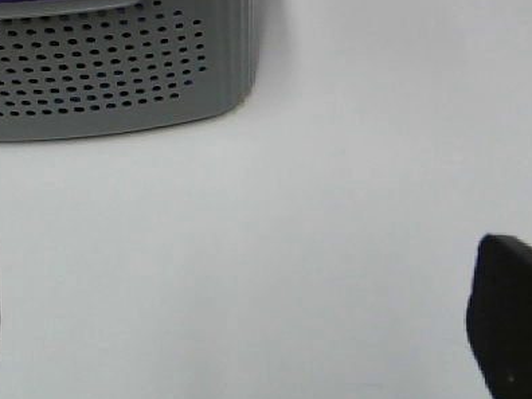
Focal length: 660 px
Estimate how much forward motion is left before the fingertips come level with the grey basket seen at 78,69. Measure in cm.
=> 26.7
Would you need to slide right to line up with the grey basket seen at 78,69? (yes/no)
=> no
